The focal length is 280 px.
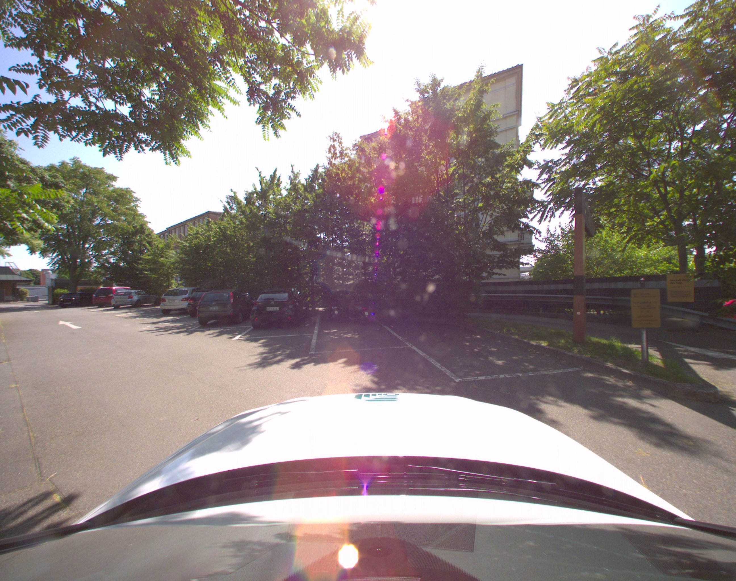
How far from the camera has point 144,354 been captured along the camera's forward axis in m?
6.80

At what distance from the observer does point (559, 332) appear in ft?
21.6

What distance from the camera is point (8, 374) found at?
5.57 meters

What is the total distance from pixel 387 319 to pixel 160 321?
10952 millimetres

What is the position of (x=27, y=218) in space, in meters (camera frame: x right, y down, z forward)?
(-6.04, -1.22, 4.82)

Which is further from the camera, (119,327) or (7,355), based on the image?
(119,327)

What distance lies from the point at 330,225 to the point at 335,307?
3.21 meters

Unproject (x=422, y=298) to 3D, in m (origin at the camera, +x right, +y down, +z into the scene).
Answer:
(1.95, 0.38, 10.98)

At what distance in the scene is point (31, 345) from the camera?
867cm

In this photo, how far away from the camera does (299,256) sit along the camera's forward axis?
43.1 ft

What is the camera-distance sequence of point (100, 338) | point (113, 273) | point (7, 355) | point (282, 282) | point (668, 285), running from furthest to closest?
point (113, 273)
point (282, 282)
point (100, 338)
point (668, 285)
point (7, 355)

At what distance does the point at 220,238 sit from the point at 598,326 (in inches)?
844

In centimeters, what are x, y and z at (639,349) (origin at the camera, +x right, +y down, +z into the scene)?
(571, 128, 590)

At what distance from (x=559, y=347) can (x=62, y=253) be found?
42465 mm

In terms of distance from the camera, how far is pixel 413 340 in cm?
737

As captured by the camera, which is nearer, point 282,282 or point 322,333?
point 322,333

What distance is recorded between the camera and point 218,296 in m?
11.3

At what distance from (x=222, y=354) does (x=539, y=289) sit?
1244 cm

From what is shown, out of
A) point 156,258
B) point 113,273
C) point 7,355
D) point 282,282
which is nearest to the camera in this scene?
point 7,355

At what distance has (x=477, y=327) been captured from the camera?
27.7 feet

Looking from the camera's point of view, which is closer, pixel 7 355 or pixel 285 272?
pixel 7 355

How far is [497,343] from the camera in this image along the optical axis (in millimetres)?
6661

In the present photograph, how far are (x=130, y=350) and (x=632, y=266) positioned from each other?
23.0 m
